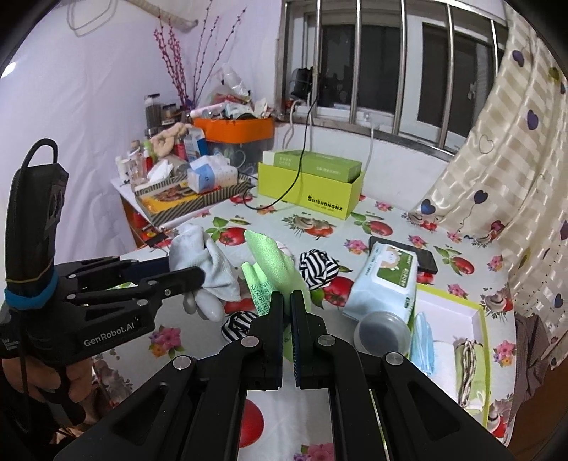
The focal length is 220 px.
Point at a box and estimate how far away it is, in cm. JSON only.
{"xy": [320, 194], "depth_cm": 53.0}
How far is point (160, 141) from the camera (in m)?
0.731
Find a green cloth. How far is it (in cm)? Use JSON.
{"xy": [275, 272], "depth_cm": 12.4}
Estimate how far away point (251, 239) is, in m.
0.129
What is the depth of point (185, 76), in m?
0.704
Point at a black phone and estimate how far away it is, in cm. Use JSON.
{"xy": [426, 263], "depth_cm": 39.0}
